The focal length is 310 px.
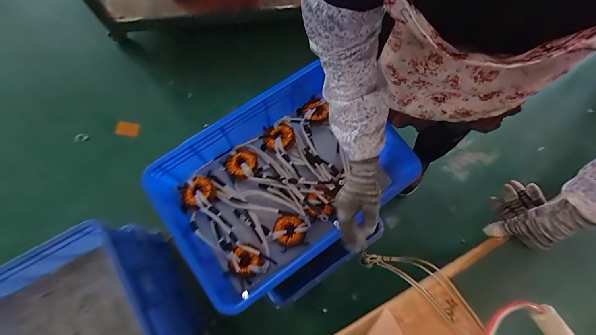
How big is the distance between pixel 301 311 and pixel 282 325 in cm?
8.4

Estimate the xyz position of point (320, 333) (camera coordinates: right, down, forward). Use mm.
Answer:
(79, 591, 1084)

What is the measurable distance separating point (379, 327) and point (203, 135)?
601mm

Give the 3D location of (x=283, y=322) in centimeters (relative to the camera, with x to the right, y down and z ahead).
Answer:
(-5.3, 56.0, 110.0)

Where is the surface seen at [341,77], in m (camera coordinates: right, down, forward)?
(0.066, -0.135, 0.459)

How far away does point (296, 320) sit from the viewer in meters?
1.102

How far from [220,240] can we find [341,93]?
58.4cm

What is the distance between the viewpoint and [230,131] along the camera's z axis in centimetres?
86.8

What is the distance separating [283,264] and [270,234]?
0.091 metres

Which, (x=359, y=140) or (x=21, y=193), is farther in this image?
(x=21, y=193)

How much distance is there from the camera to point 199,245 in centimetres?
82.7

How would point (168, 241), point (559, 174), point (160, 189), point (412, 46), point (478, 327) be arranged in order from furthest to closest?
point (559, 174)
point (168, 241)
point (160, 189)
point (412, 46)
point (478, 327)

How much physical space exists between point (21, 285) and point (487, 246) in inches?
46.98

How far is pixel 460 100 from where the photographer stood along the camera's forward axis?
0.669m

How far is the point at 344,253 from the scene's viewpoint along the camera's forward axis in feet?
3.017

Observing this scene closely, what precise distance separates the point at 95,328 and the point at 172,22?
1.266m

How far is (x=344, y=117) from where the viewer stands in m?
0.473

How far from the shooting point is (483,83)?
0.576 m

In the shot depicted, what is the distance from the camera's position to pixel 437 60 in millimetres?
581

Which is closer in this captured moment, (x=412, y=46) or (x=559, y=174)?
(x=412, y=46)

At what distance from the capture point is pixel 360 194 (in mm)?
459

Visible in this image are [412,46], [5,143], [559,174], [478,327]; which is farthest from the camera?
[559,174]

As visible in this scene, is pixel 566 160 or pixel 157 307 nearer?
pixel 157 307
